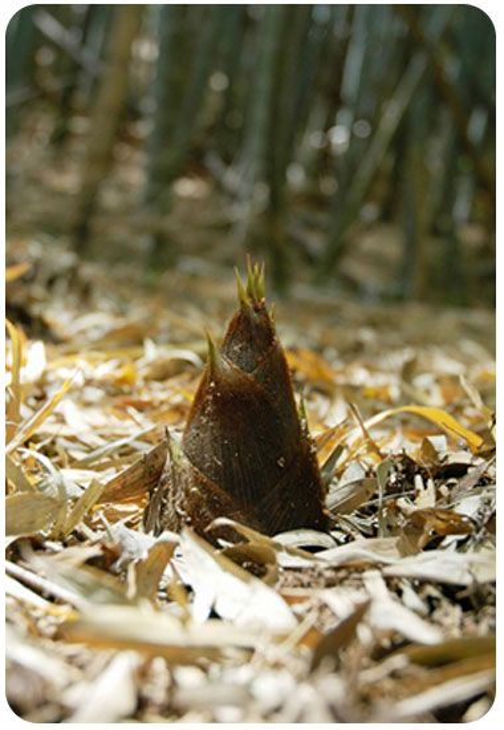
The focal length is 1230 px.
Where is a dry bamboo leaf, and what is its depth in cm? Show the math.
Pixel: (155, 633)
Edges: (63, 625), (259, 644)
Span in pixels = sqrt((259 - 63)^2 + (644 - 625)^2) = 197 px
Physical span ≈ 9.6 cm
Depth = focal length * physical span / span in pixels = 1230 * 9.6 / 197 = 59.9 cm
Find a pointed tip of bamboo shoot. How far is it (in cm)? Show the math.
Pixel: (212, 356)
Edges: (207, 329), (215, 373)
Span in pixels = sqrt((215 - 207)^2 + (373 - 329)^2) = 45 px
Physical span ≈ 2.7 cm
Depth = focal length * physical span / span in pixels = 1230 * 2.7 / 45 = 73.8 cm
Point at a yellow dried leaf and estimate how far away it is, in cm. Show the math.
Pixel: (435, 420)
Edges: (378, 413), (482, 438)
Span in pixels = sqrt((482 - 378)^2 + (438 - 413)^2) = 107 px
Physical span ≈ 7.7 cm
Depth = focal length * physical span / span in pixels = 1230 * 7.7 / 107 = 88.5 cm
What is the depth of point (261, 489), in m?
0.749
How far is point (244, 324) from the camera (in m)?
0.773
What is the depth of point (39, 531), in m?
0.737
